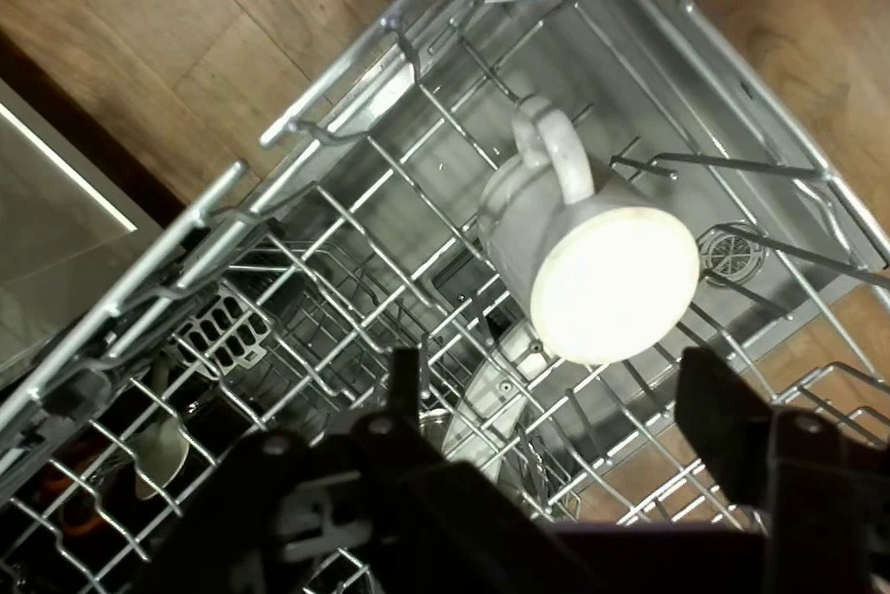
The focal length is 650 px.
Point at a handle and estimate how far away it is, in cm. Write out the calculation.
Pixel: (548, 140)
Opposite edges: (525, 97), (577, 201)
Size in pixels = √((577 - 525)² + (201 - 97)²) = 116 px
Actual size ≈ 5.2 cm
Depth = focal length · actual size / size in pixels = 650 · 5.2 / 116 = 29.1 cm
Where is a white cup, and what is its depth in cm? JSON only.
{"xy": [591, 253], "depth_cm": 27.9}
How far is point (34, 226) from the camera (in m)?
0.640
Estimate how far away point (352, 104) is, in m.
0.228
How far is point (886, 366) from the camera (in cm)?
106.8
